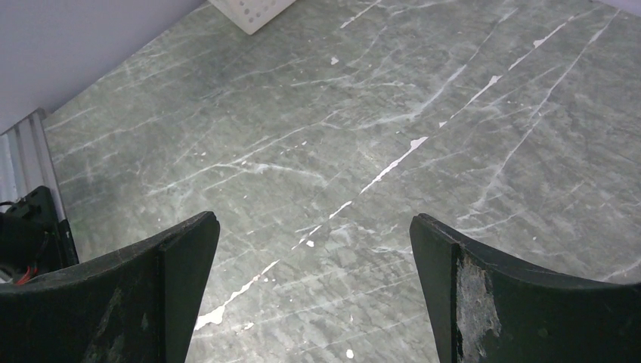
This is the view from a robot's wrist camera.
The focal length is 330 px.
**Question:** What is the distance between the surface at (x=247, y=159) and the surface at (x=526, y=94), measured point to point, in centimeters?
**Answer:** 33.8 cm

**Question:** Camera distance of the surface at (x=259, y=87), in centimeters?
**Answer:** 47.5 cm

**Question:** Which sits further from the lens, the surface at (x=247, y=159) or the surface at (x=526, y=94)?
**Answer:** the surface at (x=247, y=159)

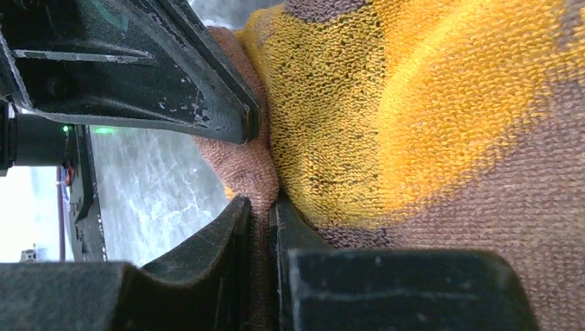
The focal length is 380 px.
**Question:** What is the distance between the surface at (x=16, y=290) and the surface at (x=487, y=240), measured point to point, in centimeters?
**Answer:** 8.7 cm

**Question:** Camera distance of the surface at (x=279, y=46), in centimeters?
**Answer:** 12.5 cm

**Question:** Which sits further from the lens, the surface at (x=355, y=206) or the surface at (x=487, y=240)?
**Answer:** the surface at (x=355, y=206)

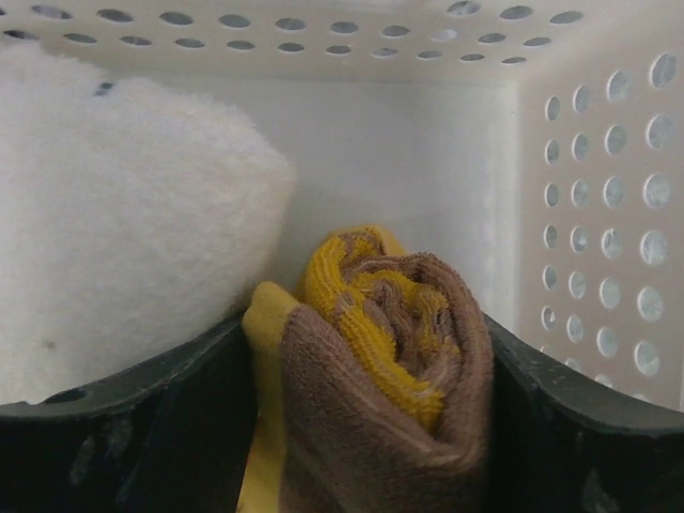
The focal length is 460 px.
**Question:** What is the distance between the surface at (x=165, y=171) and the surface at (x=72, y=22), measured point to point, in centimeters?
**Answer:** 5.0 cm

**Question:** Camera distance of the surface at (x=231, y=135), in centimeters?
**Answer:** 10.7 cm

**Question:** Which sits further from the lens, the surface at (x=596, y=345) or the surface at (x=353, y=379)?
**Answer:** the surface at (x=596, y=345)

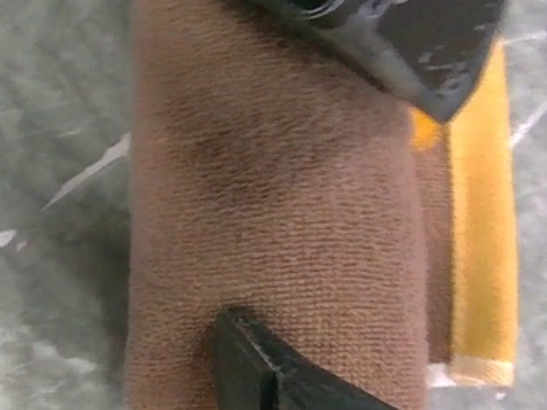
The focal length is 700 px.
**Question:** What is the distance between the surface at (x=7, y=311) and the surface at (x=110, y=161), measured point to point, in centimeters?
**Answer:** 4.8 cm

**Question:** Camera distance of the surface at (x=7, y=311), in centimeters?
**Answer:** 17.1 cm

**Question:** Which sits further from the lens, the surface at (x=288, y=362) or the surface at (x=386, y=267)?
**Answer:** the surface at (x=386, y=267)

